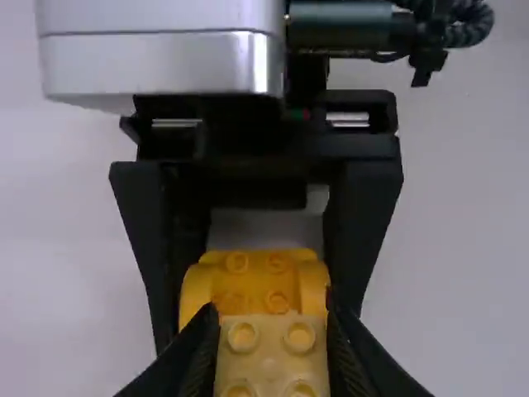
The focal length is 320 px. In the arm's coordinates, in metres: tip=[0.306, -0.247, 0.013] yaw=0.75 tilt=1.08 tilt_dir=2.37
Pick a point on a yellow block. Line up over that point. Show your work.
Yellow block: at (245, 281)
Spot straight below the gripper: (273, 318)
Error right in the image ≈ -0.011 m
Error up in the image ≈ 0.019 m
Image right, in the arm's axes = (cos(yaw), sin(yaw)) = (cos(0.75), sin(0.75)) = (0.732, 0.682)
Image up, in the arm's axes = (-sin(yaw), cos(yaw)) = (-0.682, 0.732)
Move = error right * image right + error up * image up = -0.011 * (0.732, 0.682) + 0.019 * (-0.682, 0.732) = (-0.021, 0.006) m
Goal = tip + move = (0.306, -0.247) + (-0.021, 0.006) = (0.285, -0.241) m
Length of the move = sqrt((-0.021)^2 + 0.006^2) = 0.022 m
Lined up already (within 0.02 m)? 0.022 >= 0.02, so no
